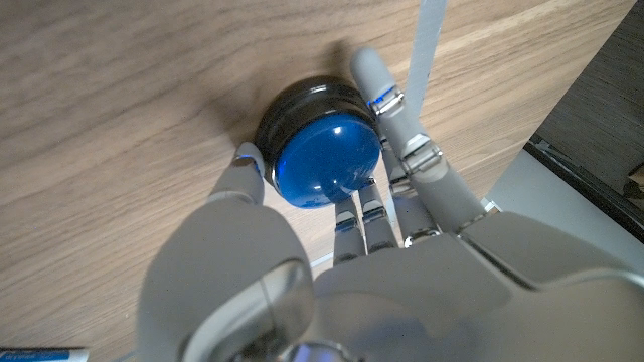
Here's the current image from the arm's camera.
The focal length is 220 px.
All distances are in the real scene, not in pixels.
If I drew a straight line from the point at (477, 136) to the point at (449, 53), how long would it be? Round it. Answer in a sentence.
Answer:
Taking depth into account, the point at (477, 136) and the point at (449, 53) are 14 centimeters apart.
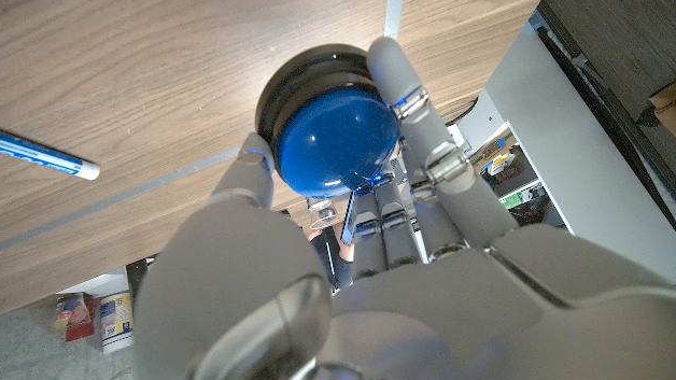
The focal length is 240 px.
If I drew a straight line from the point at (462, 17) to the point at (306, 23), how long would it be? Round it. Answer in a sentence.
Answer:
Taking depth into account, the point at (462, 17) and the point at (306, 23) are 20 centimeters apart.
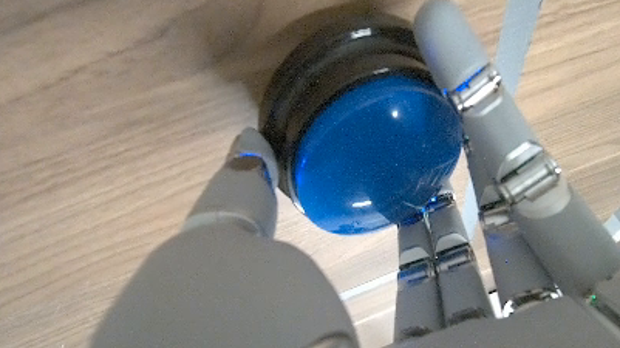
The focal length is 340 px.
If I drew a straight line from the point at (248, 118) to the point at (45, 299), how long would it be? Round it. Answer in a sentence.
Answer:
Taking depth into account, the point at (248, 118) and the point at (45, 299) are 17 centimeters apart.
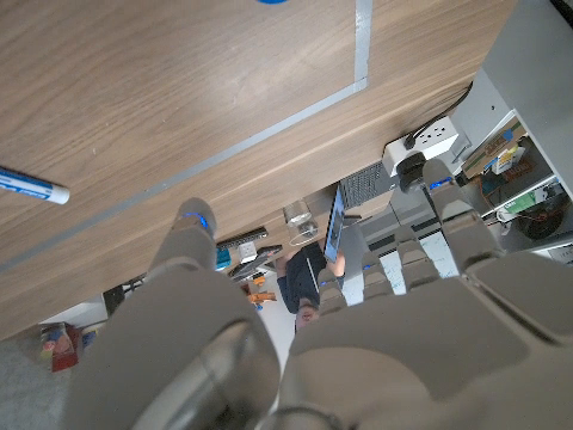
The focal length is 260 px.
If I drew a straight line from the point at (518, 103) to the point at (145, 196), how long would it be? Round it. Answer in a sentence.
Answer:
Taking depth into account, the point at (518, 103) and the point at (145, 196) are 170 centimeters apart.
